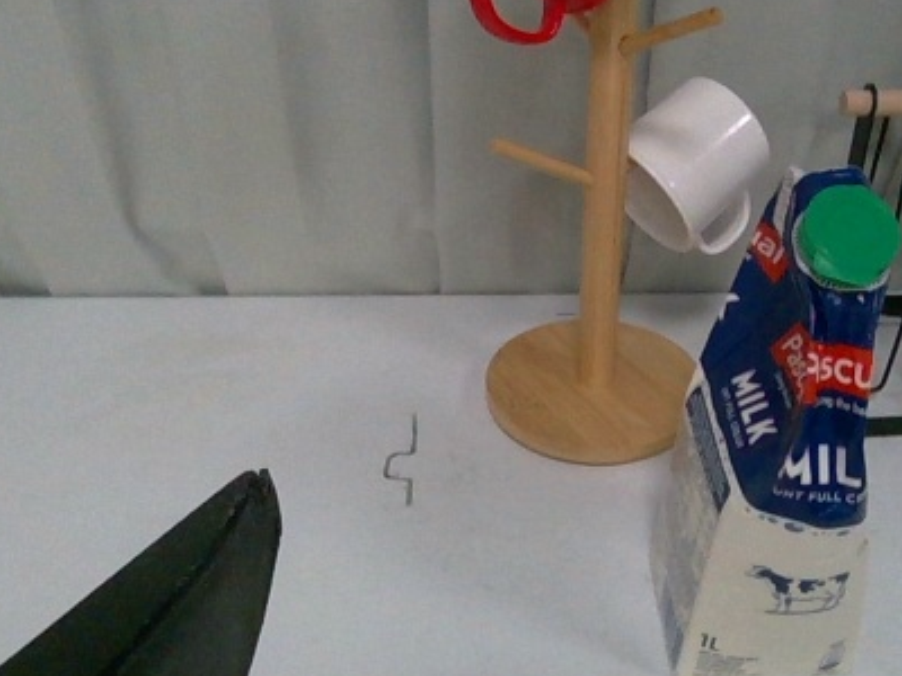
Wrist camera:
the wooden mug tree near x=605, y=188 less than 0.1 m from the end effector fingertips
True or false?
False.

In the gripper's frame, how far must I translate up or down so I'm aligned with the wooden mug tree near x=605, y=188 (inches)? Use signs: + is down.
+4.3

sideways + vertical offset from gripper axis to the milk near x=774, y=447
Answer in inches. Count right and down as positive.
(+2.6, +5.0)

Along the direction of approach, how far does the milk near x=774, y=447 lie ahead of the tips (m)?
0.157

